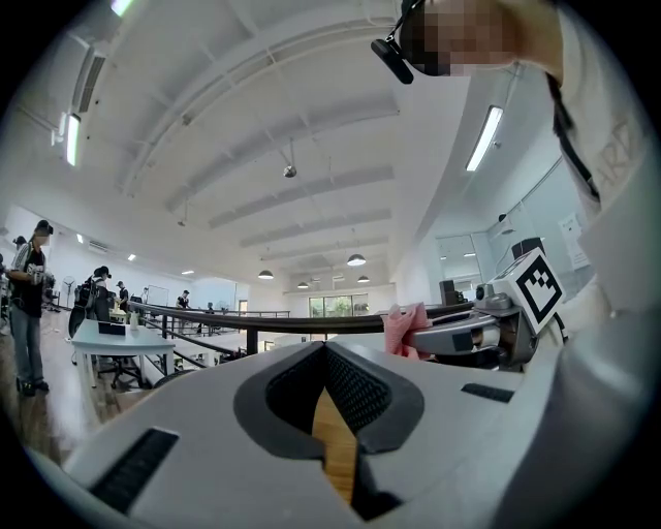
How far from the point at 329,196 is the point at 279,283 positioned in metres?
4.408

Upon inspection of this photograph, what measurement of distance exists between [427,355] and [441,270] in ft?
12.329

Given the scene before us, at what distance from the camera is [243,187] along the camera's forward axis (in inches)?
129.99

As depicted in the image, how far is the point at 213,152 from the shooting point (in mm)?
2150

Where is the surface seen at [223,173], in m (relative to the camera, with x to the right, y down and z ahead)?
(-2.120, -1.898, 2.546)

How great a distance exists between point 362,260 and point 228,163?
4088 mm

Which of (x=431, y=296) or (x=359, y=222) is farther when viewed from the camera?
(x=359, y=222)

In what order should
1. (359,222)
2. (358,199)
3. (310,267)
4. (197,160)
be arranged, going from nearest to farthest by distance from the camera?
(197,160) → (358,199) → (359,222) → (310,267)

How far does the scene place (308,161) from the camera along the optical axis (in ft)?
9.448

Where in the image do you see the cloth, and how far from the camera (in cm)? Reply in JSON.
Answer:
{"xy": [405, 329], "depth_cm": 17.4}

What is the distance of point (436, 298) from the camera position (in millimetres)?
2966

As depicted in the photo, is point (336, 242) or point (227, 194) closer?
point (227, 194)

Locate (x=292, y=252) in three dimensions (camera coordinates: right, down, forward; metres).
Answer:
(-1.439, -0.555, 6.281)

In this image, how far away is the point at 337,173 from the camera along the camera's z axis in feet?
10.651

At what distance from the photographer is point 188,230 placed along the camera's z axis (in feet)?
12.642

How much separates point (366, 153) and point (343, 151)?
1.569 feet

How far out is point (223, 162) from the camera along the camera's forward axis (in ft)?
8.037

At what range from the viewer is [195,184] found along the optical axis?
107.71 inches
